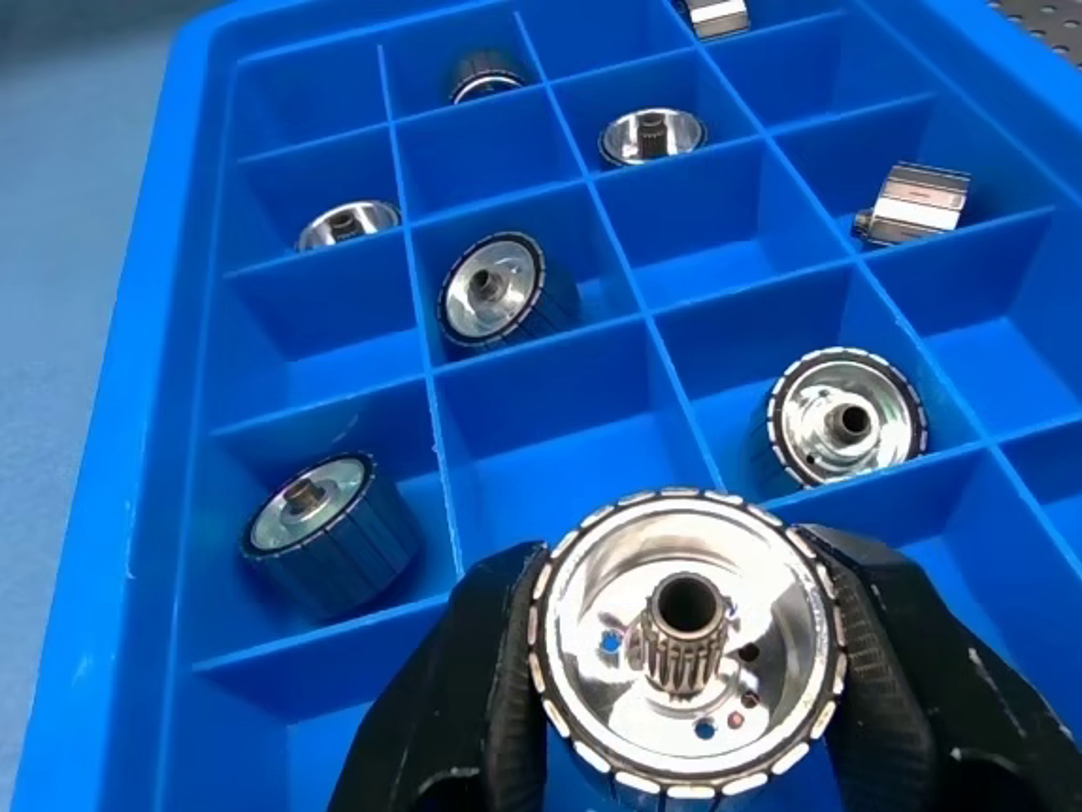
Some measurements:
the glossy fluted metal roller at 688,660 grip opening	3.8 cm
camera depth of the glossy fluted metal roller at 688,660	8.6 cm
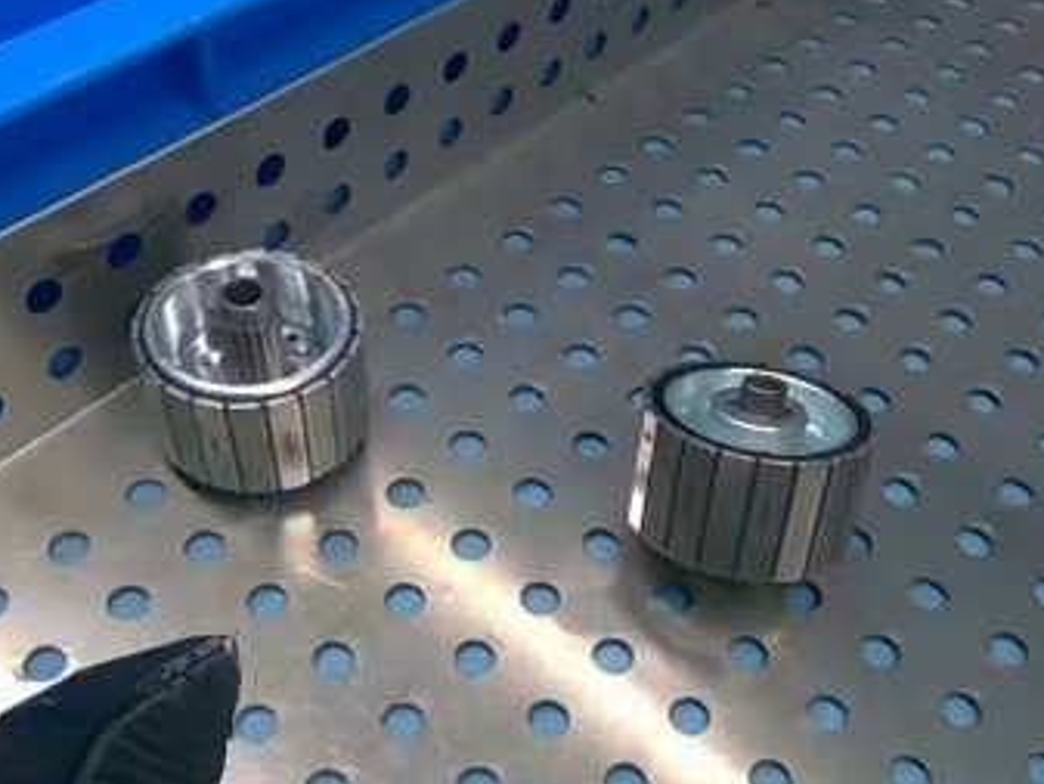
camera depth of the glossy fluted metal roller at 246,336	21.3 cm
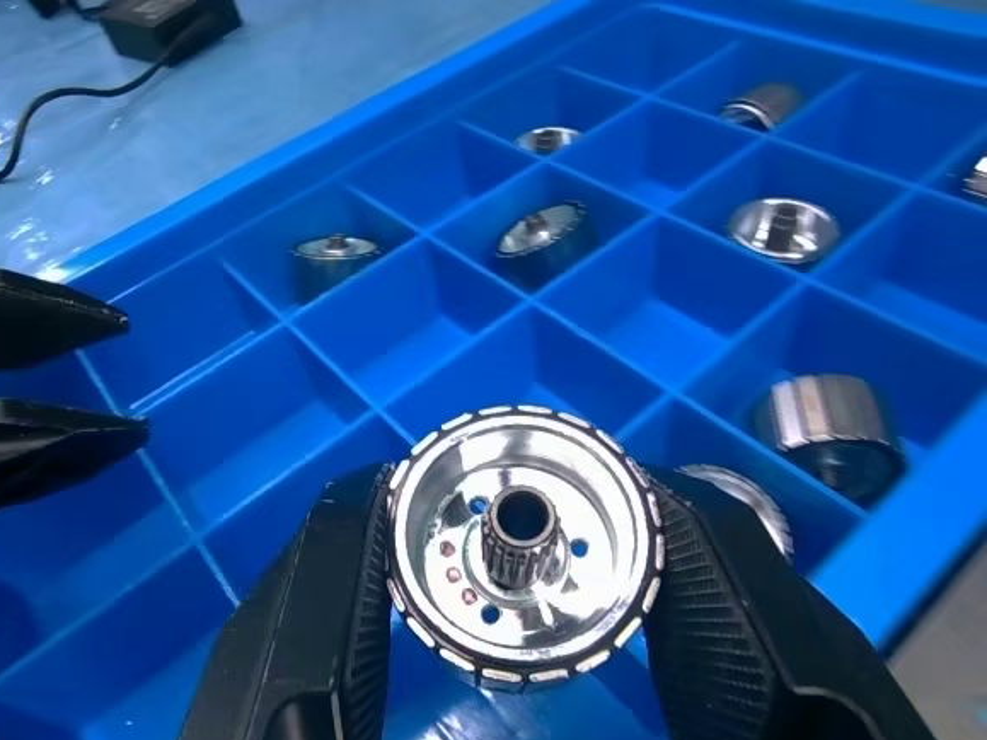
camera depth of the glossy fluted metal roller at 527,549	8.2 cm
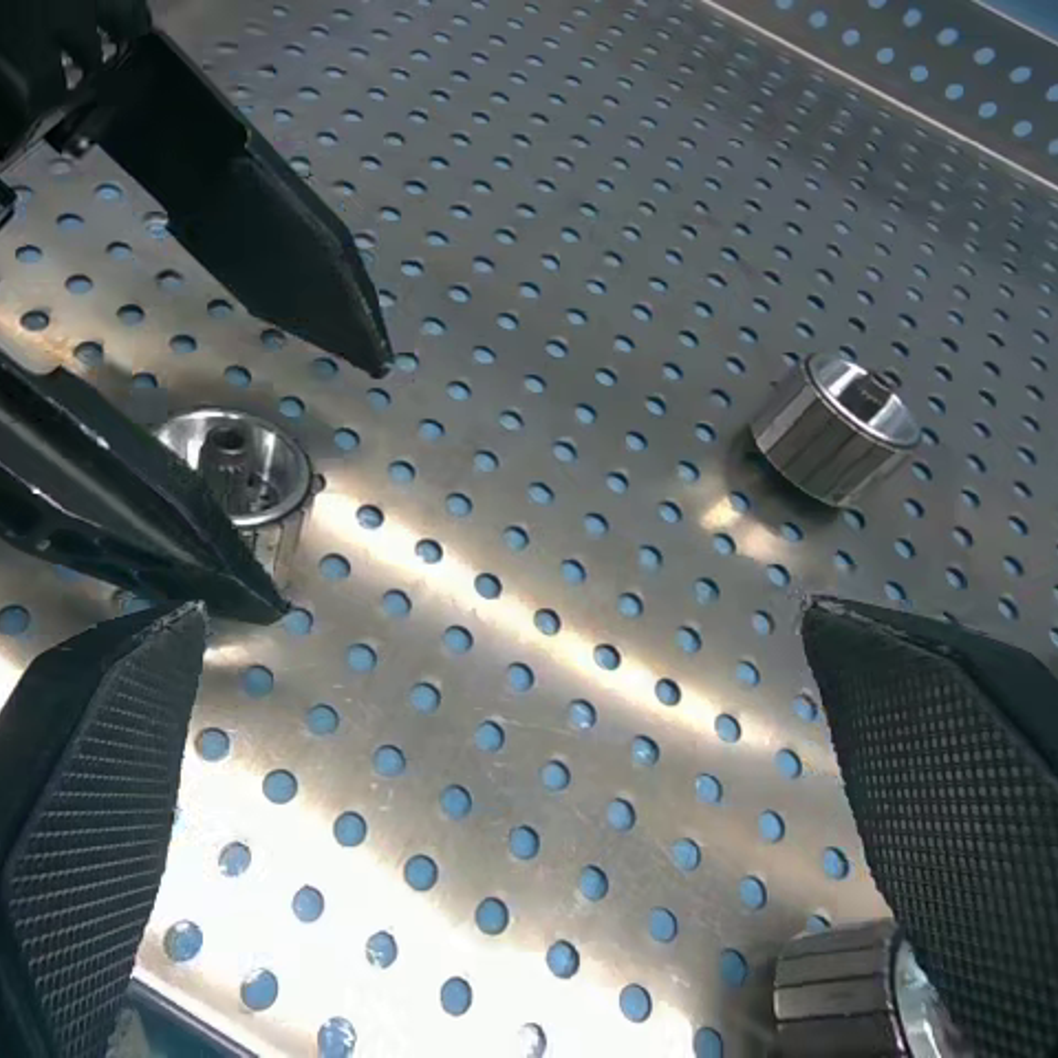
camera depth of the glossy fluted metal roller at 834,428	21.9 cm
